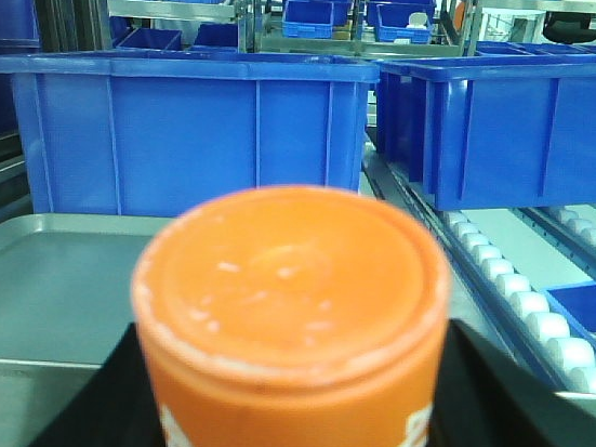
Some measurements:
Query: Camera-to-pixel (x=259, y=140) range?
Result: 50.0cm.
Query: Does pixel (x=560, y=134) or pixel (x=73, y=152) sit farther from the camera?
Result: Pixel (x=560, y=134).
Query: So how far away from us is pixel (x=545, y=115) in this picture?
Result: 63.2cm.
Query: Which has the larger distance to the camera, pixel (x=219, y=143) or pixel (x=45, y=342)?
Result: Pixel (x=219, y=143).
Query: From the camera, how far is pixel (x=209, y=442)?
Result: 6.9cm.
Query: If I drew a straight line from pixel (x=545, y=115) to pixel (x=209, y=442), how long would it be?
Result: 65.7cm.
